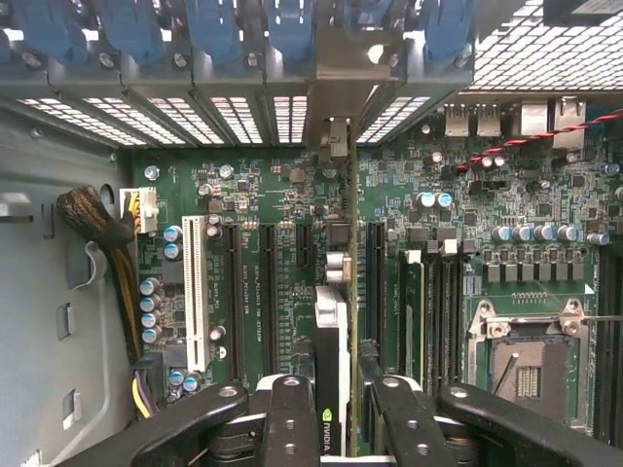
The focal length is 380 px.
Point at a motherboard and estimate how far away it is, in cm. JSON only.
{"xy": [477, 262], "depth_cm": 22.8}
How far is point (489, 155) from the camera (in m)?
0.215
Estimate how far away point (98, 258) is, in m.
0.175
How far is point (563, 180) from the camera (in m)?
0.228
